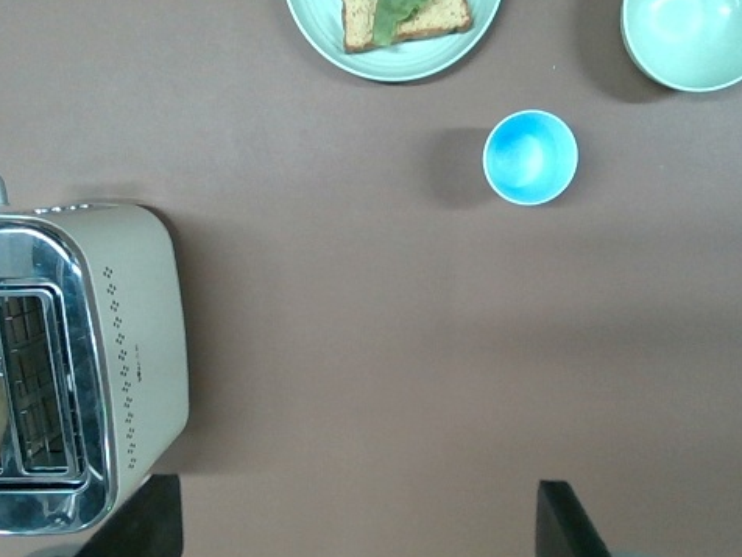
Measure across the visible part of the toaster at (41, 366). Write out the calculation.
Physical size ≈ 25.3 cm
Edge pixels: (34, 210), (49, 534)
Size in pixels = sqrt((49 - 34)^2 + (534 - 210)^2) = 324 px
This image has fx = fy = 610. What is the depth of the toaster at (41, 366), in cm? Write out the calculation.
Distance = focal length * physical size / size in pixels = 610 * 25.3 / 324 = 47.6 cm
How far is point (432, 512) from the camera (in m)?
0.647
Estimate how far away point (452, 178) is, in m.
0.581
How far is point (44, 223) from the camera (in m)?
0.430
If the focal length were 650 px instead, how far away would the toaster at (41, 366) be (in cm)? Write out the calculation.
Distance = focal length * physical size / size in pixels = 650 * 25.3 / 324 = 50.8 cm
